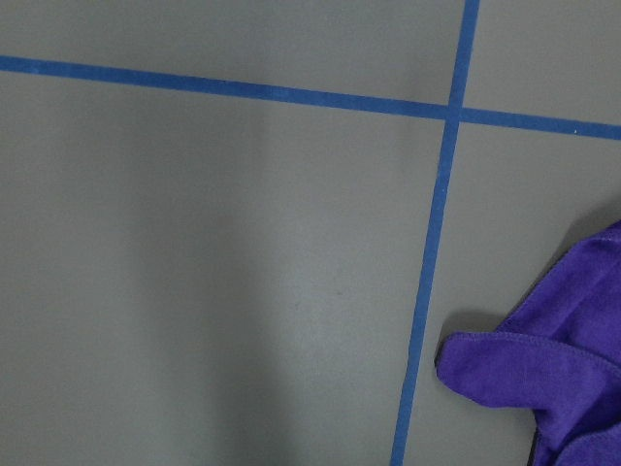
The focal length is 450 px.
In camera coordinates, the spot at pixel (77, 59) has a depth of 0.30 metres.
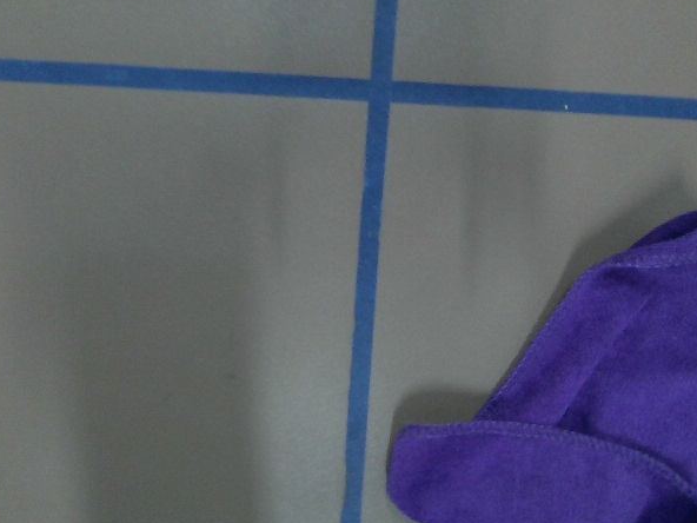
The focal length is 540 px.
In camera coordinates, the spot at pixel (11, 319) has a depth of 0.26 metres.
